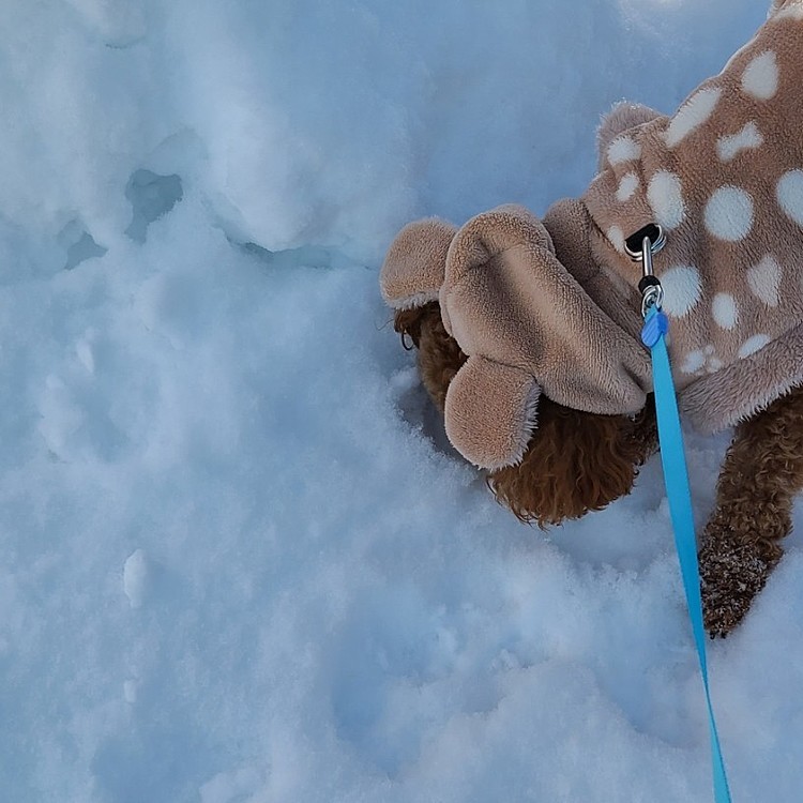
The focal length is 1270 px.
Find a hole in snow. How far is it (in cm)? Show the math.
Pixel: (150, 200)
Opposite edges: (131, 238), (163, 176)
Span in pixels = √((163 − 131)² + (238 − 176)²) = 70 px
Real span ≈ 4.5 cm
Depth = focal length × real span ÷ span in pixels = 1270 × 4.5 ÷ 70 = 81.6 cm
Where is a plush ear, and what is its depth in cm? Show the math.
Pixel: (490, 412)
Opposite edges: (488, 360), (494, 470)
Span in pixels = √((494 − 488)² + (470 − 360)²) = 110 px
Real span ≈ 5.8 cm
Depth = focal length × real span ÷ span in pixels = 1270 × 5.8 ÷ 110 = 67.0 cm
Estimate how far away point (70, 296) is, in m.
0.793
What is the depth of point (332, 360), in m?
0.796
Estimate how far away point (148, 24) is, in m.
0.798
